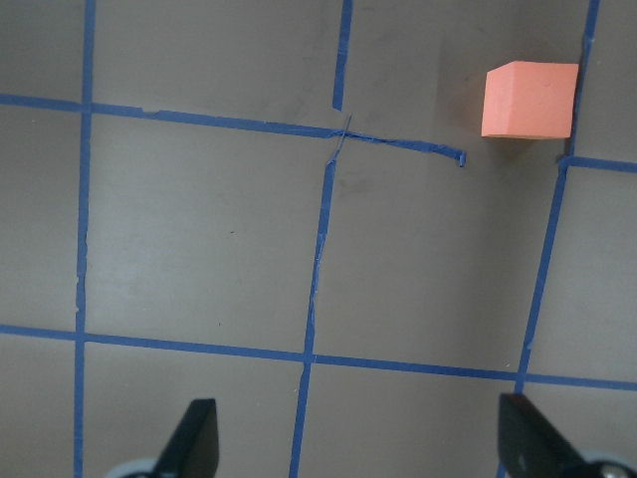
depth of the surface at (278, 52)	44.8 centimetres
depth of the surface at (535, 49)	45.3 centimetres
depth of the surface at (99, 81)	45.0 centimetres
depth of the surface at (605, 86)	46.0 centimetres
